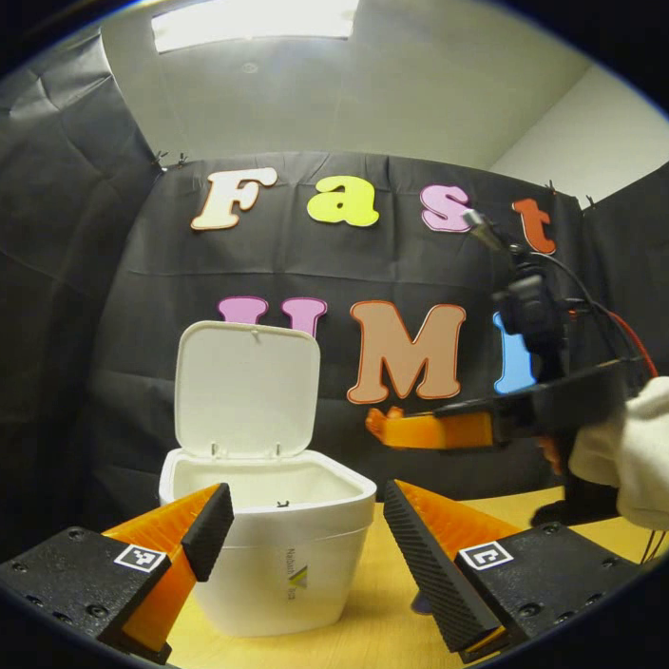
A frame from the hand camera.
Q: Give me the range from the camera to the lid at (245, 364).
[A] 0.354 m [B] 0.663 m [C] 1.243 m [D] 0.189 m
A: A
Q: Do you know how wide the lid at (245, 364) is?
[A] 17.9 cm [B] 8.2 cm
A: A
